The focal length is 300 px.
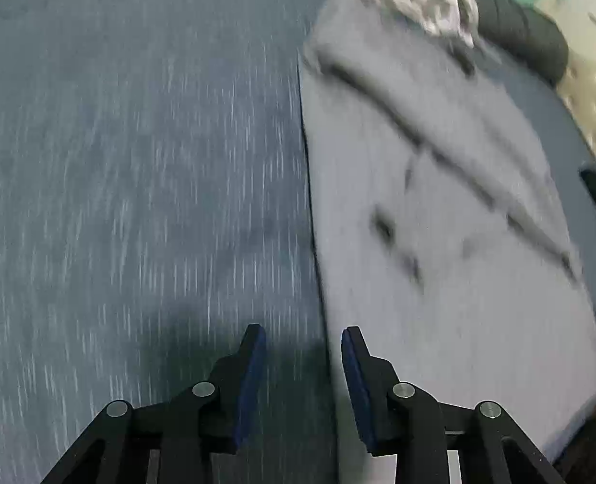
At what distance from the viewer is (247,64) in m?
0.23

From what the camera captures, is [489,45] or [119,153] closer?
[119,153]

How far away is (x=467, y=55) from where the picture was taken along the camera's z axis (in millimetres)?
406

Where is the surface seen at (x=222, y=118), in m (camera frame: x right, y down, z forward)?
(-0.056, -0.092, 0.203)

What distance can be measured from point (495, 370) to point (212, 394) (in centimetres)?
23.6

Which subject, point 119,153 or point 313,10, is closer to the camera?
point 119,153

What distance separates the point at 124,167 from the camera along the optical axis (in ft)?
0.54

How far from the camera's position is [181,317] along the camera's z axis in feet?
0.48

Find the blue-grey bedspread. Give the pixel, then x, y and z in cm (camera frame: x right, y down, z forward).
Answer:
(108,167), at (-12.3, -5.0, 16.1)

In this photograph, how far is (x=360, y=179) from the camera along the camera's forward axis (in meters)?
0.22

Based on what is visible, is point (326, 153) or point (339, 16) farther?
point (339, 16)

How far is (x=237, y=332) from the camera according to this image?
0.15m

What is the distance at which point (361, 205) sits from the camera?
8.31 inches

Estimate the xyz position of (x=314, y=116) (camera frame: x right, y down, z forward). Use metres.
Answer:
(0.013, -0.105, 0.233)

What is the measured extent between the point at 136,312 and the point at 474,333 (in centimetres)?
24.1

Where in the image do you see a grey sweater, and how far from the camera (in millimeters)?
(445,263), 217 millimeters

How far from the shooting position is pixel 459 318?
202 millimetres

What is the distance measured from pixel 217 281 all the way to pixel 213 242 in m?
0.02

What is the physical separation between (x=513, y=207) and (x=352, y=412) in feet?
0.97
